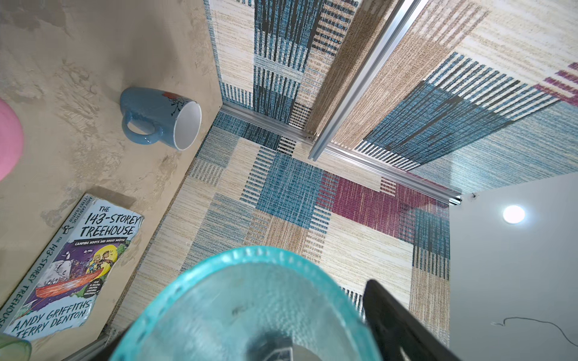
- For an arm entering from the right edge of the camera's view, which of the teal cup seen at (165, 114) or the book is first in line?
- the teal cup
- Ignoring the half of the frame that the book is missing from, which half remains to look at, left or right?
- left
- Within the frame, could more equal-width items be lined up side by side to the right of the teal cup than to its left?
- yes
